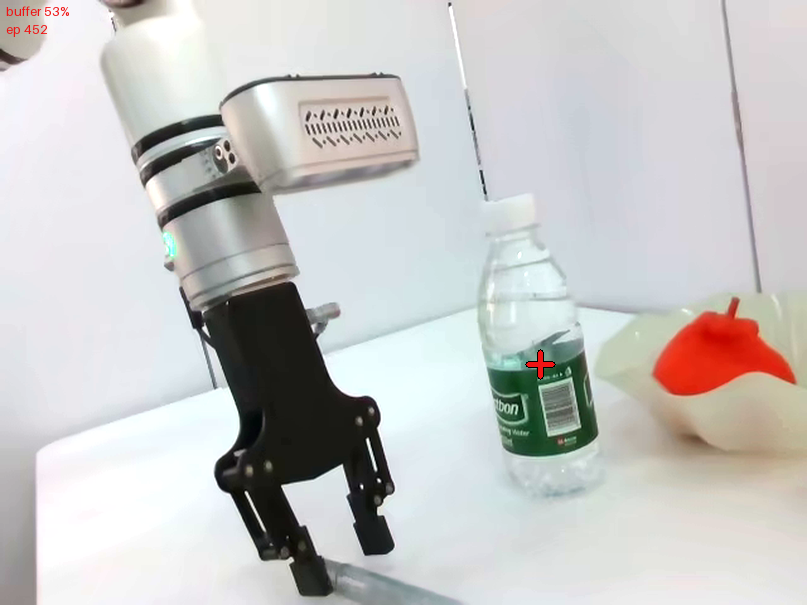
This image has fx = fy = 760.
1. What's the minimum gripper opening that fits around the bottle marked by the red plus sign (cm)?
5.8 cm
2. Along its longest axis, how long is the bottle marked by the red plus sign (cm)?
17.3 cm
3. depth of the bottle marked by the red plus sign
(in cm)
43.3 cm
